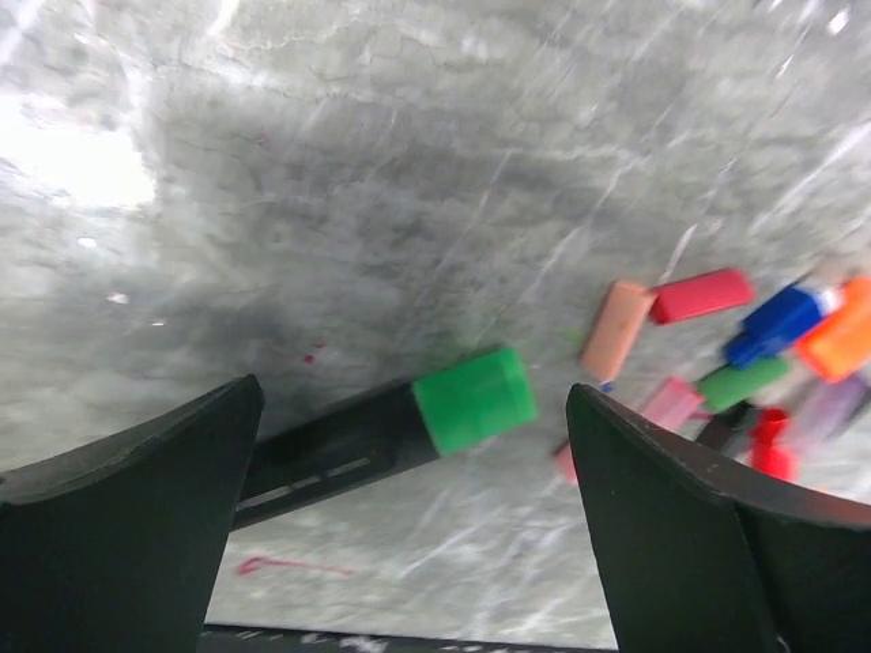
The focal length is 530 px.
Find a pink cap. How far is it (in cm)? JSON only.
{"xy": [675, 400], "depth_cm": 18.5}
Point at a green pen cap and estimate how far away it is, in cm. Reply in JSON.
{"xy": [470, 402], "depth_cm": 15.8}
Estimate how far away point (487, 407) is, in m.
0.158
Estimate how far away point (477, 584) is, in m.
0.214
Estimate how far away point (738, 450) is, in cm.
20.6
